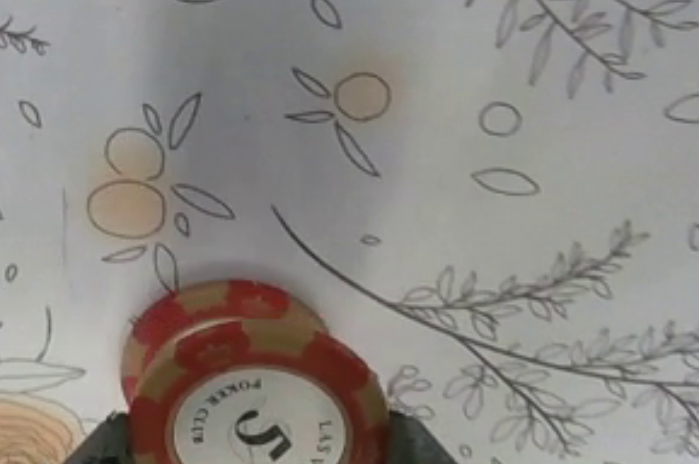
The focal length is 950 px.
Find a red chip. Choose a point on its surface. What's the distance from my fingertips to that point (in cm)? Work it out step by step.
Where the fingertips would meet: pixel (262, 447), depth: about 14.9 cm
Red chip: pixel (257, 416), depth: about 14.0 cm
Forward = object depth - fingertip depth = 14.0 - 14.9 = -0.9 cm
Right of the fingertips: about -0.1 cm
Down from the fingertips: about -0.6 cm
Distance = sqrt(forward^2 + right^2 + down^2) = sqrt((-0.9)^2 + (-0.1)^2 + (-0.6)^2) = 1.1 cm
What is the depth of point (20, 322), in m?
0.168
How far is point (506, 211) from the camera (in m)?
0.159
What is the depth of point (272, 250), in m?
0.162
